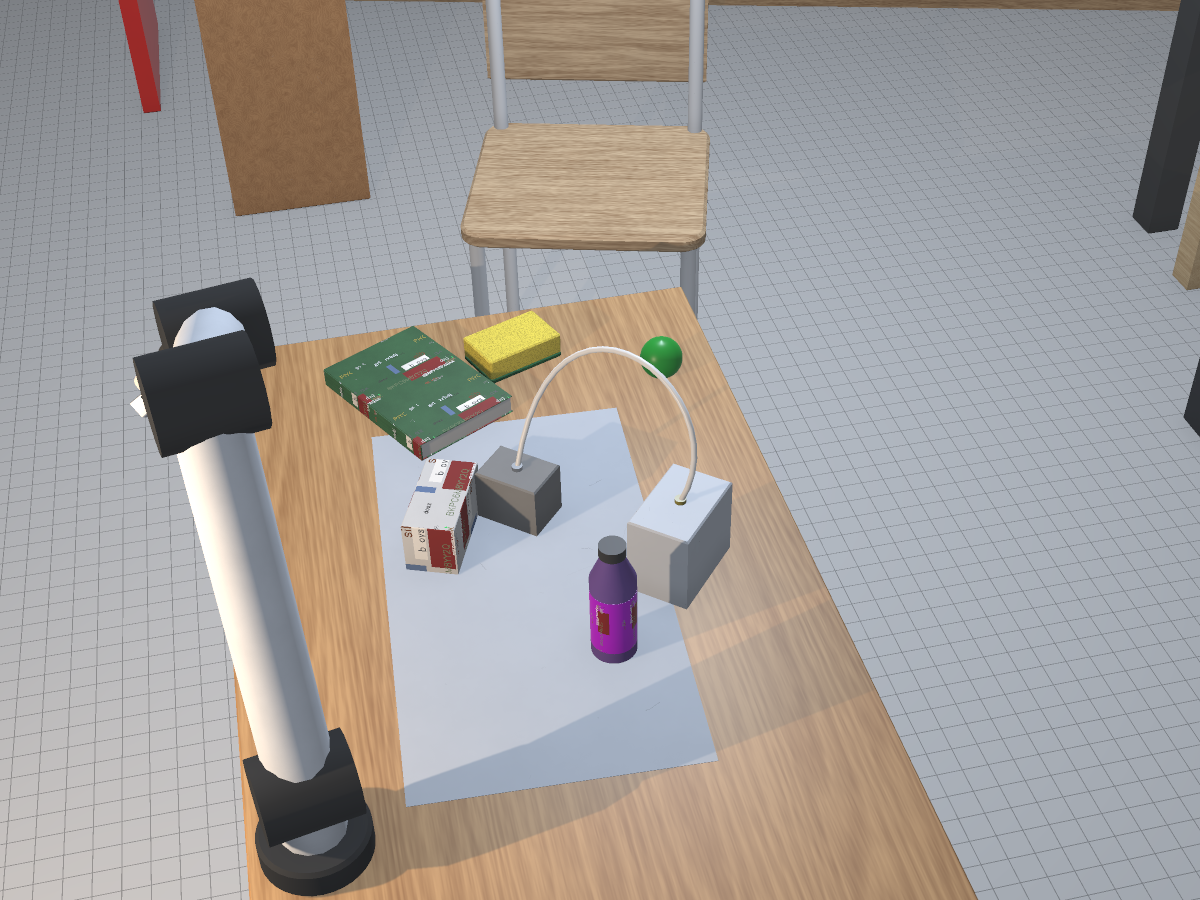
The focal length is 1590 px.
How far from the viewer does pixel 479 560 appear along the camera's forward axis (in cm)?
185.5

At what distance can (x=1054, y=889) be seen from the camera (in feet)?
7.491

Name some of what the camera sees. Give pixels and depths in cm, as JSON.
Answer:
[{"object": "sponge", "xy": [512, 346], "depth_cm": 212.1}, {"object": "bottle", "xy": [613, 603], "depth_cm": 166.6}]

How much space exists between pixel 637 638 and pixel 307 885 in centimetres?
44.9

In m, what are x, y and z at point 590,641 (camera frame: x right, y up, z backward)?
(-0.010, -0.211, -1.751)

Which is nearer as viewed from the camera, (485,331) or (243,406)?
(243,406)

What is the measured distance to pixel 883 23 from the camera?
450.0cm

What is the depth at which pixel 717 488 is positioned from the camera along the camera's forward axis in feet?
5.864

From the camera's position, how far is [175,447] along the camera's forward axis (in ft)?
4.259

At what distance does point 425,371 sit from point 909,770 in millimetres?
850

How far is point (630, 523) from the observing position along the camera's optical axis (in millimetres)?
1747

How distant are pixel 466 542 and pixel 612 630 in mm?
256

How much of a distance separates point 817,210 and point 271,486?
2080 millimetres

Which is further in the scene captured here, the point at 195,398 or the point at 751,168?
the point at 751,168

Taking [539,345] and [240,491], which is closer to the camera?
[240,491]

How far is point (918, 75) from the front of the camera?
13.942 ft

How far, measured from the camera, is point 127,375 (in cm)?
328.4

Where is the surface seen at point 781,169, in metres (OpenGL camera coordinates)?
(0.444, 0.686, -3.880)
